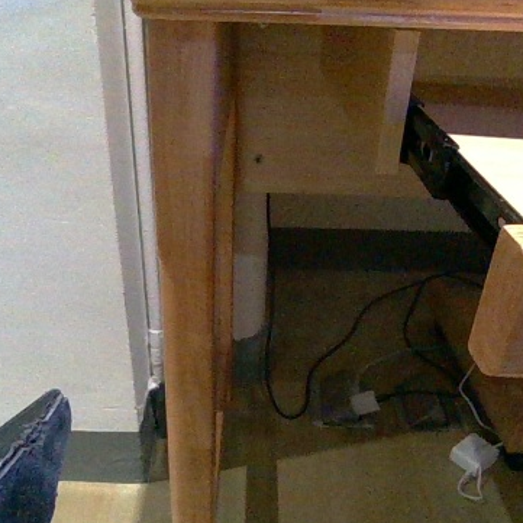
- Looking at the wrist feed, should the fingers be moved up or down to point at the wooden desk leg at pixel (187, 51)?
- up
- Is the gripper currently to the right of the wooden desk leg at pixel (187, 51), so that it must move left?
- yes
- Report the distance the wooden desk leg at pixel (187, 51) lies ahead of the fingertips along the gripper's heading. Use millimeters. A rough figure will do.
- 255 mm
